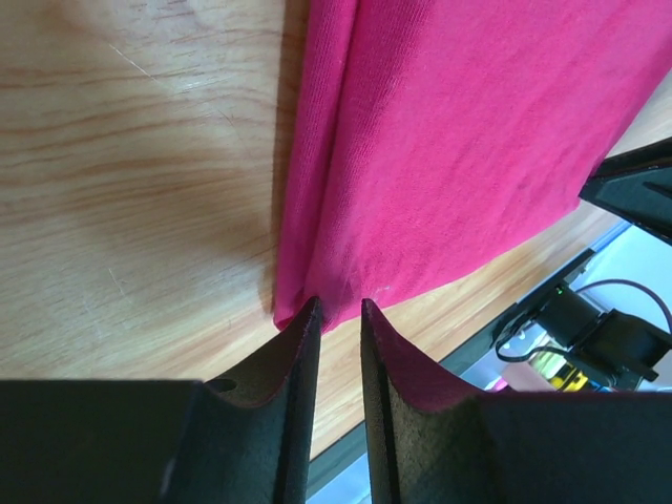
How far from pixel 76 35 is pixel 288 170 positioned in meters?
0.06

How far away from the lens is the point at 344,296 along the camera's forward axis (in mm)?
166

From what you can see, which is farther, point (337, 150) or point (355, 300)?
point (355, 300)

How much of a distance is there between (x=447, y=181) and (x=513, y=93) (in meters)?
0.04

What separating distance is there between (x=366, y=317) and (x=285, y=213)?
41 millimetres

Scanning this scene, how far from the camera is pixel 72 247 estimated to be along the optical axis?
0.09 metres

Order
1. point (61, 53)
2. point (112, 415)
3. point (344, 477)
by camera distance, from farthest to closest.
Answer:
point (344, 477) → point (61, 53) → point (112, 415)

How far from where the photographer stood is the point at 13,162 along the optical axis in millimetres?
74

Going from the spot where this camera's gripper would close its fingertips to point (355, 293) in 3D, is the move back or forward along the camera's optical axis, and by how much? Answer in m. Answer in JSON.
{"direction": "forward", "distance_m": 0.023}

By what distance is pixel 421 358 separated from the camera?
0.09 meters

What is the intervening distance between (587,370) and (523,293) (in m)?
0.12

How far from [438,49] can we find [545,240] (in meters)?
0.31

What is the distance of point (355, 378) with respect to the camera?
288 millimetres

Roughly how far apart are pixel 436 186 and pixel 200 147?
0.332 ft

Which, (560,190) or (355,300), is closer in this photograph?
(355,300)

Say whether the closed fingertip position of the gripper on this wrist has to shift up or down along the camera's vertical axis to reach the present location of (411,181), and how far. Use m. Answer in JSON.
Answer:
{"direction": "up", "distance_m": 0.048}

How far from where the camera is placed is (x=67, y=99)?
0.07 metres

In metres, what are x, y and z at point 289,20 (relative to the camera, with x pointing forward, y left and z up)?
(0.089, 0.012, 0.051)

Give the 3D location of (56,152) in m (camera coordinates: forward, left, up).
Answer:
(0.077, 0.055, 0.020)

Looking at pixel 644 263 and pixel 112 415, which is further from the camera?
pixel 644 263

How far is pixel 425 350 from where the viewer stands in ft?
1.19

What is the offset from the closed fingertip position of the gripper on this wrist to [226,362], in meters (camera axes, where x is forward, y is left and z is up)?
(0.017, 0.046, -0.023)

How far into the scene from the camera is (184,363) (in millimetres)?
149

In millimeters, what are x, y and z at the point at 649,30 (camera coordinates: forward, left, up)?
(197, -148, 109)

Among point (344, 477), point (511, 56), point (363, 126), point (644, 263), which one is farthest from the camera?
point (644, 263)

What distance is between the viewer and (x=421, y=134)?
5.36 inches

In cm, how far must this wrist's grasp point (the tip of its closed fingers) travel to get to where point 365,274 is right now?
2.8
